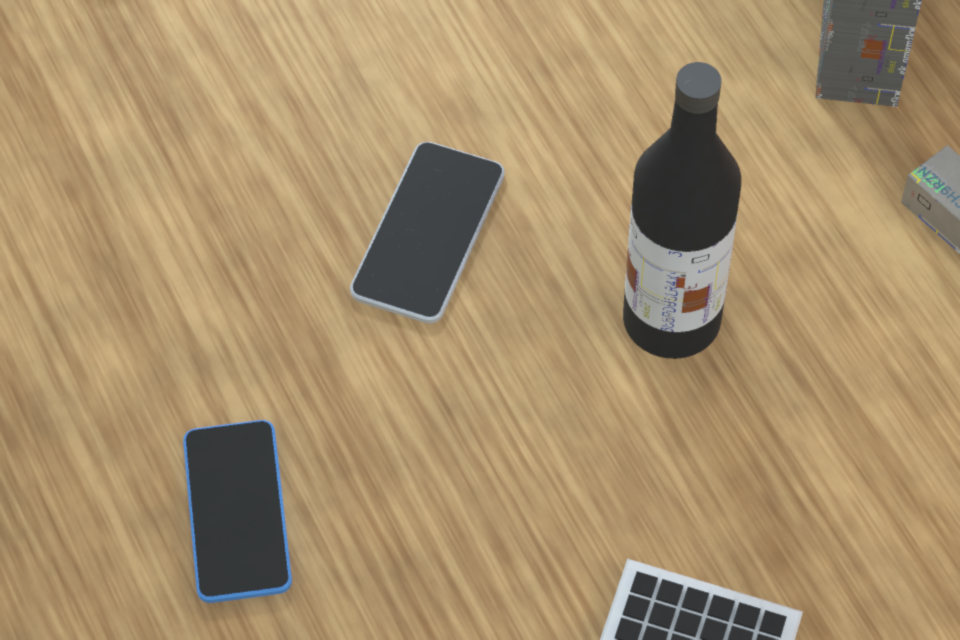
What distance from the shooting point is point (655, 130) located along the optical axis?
194.7 centimetres

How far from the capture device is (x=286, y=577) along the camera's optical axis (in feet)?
5.694

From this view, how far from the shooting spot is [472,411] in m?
1.814

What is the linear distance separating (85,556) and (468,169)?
0.435 meters

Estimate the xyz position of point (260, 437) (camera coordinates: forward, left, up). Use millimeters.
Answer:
(1795, 163, -87)

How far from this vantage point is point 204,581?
1.735 metres

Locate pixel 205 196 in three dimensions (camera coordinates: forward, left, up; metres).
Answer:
(1.918, 0.218, 0.098)

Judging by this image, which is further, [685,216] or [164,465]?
[164,465]

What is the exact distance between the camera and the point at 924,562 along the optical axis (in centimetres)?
174.6

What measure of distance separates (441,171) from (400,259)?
8.9cm

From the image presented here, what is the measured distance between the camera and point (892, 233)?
1.894 metres

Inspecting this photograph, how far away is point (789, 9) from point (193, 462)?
2.085ft

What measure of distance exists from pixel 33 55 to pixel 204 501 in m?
0.449

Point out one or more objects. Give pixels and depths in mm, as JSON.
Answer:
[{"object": "phone", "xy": [427, 232], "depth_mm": 1888}]

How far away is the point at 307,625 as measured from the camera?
1725mm

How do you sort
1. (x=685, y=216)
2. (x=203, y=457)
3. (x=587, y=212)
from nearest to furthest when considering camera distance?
1. (x=685, y=216)
2. (x=203, y=457)
3. (x=587, y=212)

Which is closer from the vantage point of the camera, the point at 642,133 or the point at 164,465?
the point at 164,465

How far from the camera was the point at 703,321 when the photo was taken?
1.799m
